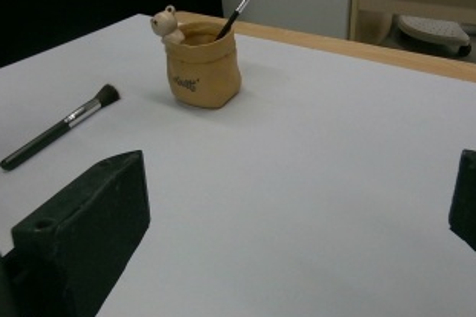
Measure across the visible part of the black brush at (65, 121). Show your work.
True span ≈ 14.3 cm
Edges: (0, 166), (115, 89)
Apparent span = sqrt((115 - 0)^2 + (166 - 89)^2) = 138 px
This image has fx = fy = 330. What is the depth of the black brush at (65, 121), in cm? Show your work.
Distance from the camera = focal length * true span / apparent span = 330 * 14.3 / 138 = 34.2 cm
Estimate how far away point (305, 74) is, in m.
0.430
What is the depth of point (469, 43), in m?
1.716
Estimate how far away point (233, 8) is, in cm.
175.1
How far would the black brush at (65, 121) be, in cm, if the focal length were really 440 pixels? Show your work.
Distance from the camera = focal length * true span / apparent span = 440 * 14.3 / 138 = 45.6 cm
